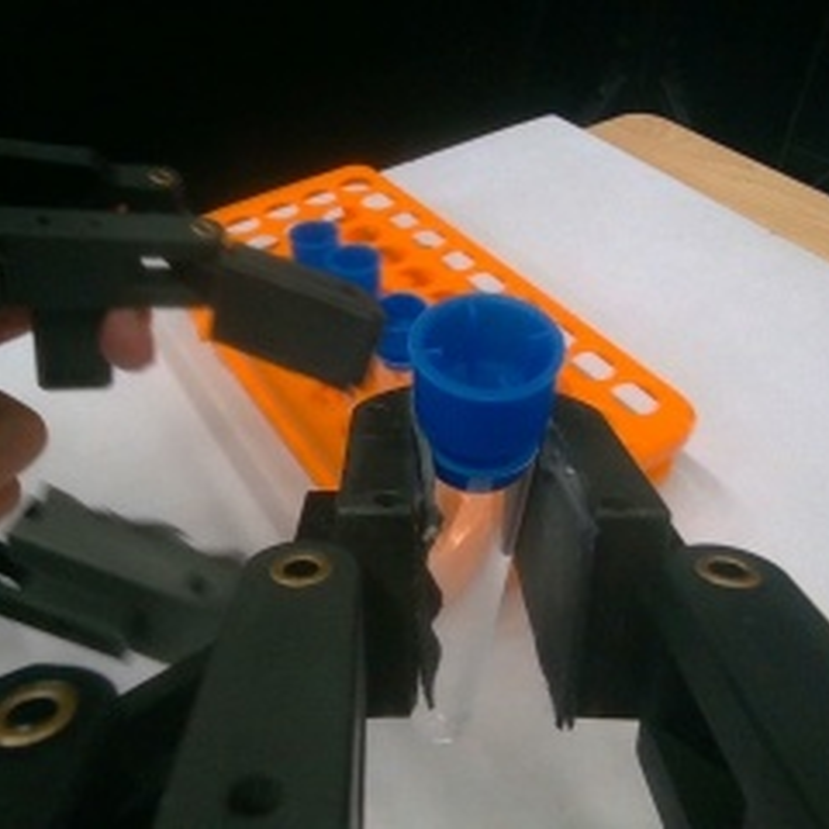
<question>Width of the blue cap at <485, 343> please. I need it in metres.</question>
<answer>The blue cap at <485, 343>: about 0.013 m.</answer>
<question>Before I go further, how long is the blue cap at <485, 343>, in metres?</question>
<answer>Around 0.020 m long.</answer>
